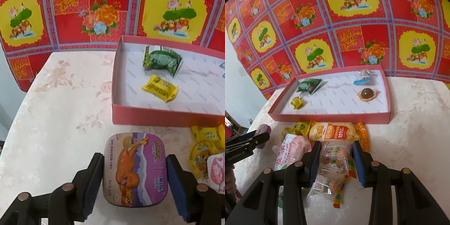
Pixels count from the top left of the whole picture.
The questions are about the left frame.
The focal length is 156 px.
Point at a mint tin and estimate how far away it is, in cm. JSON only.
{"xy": [136, 170], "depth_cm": 10.5}
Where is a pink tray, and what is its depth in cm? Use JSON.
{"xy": [191, 119], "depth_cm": 16.8}
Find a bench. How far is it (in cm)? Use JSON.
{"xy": [51, 108], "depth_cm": 18.0}
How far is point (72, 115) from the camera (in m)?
0.179
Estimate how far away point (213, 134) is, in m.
0.162
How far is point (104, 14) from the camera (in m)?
0.221
